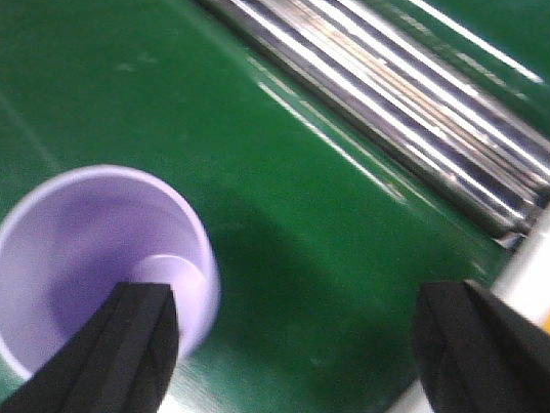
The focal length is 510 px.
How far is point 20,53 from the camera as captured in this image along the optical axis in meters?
0.317

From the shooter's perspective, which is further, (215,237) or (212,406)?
(215,237)

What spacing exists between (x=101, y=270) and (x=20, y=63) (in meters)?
0.151

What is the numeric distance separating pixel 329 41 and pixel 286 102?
0.171 ft

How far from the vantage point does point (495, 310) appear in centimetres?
9.4

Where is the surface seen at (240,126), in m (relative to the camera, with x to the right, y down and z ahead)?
(-0.021, -0.049, 0.306)

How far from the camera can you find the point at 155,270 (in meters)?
0.278

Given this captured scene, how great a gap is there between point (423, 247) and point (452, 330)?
19.9cm

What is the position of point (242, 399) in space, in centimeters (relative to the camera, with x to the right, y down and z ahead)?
(-1.7, 9.9, 26.7)

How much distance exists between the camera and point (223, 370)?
0.271 metres

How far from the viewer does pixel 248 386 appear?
269 mm

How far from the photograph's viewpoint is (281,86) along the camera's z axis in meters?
0.314

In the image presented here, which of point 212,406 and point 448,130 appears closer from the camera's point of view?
point 212,406

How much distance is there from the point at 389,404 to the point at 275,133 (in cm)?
16.2

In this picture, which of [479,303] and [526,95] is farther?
[526,95]

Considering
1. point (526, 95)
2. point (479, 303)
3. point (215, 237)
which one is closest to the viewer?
point (479, 303)

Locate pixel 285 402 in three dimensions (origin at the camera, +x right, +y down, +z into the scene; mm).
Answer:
(5, 101, 267)

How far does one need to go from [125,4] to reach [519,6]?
25.9cm

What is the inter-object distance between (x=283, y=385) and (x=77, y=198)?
0.143m

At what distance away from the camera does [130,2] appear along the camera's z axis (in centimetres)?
32.8

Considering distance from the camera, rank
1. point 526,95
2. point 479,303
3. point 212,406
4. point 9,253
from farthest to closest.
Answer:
point 526,95, point 212,406, point 9,253, point 479,303

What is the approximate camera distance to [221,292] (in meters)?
0.281

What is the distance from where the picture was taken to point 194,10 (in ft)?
1.079
